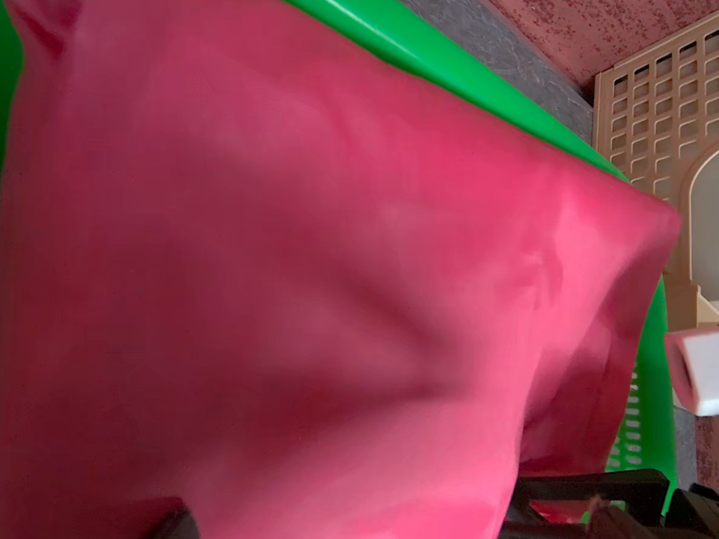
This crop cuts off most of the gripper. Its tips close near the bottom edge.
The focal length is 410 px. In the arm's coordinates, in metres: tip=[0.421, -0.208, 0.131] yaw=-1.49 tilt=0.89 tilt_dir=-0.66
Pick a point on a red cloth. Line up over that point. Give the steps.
Red cloth: at (310, 277)
Where the gripper would land: (344, 504)
Offset right in the image ≈ -0.014 m
Offset up in the image ≈ 0.057 m
Image right, in the arm's axes = (cos(yaw), sin(yaw)) = (cos(-1.49), sin(-1.49)) = (0.081, -0.997)
Image up, in the arm's axes = (-sin(yaw), cos(yaw)) = (0.997, 0.081)
Move = offset right * image right + offset up * image up = -0.014 * (0.081, -0.997) + 0.057 * (0.997, 0.081) = (0.056, 0.019) m
Target = tip + move = (0.421, -0.208) + (0.056, 0.019) = (0.477, -0.189) m
Distance to move = sqrt(0.056^2 + 0.019^2) = 0.059 m
Lined up before the move (within 0.02 m)? 0.059 >= 0.02, so no
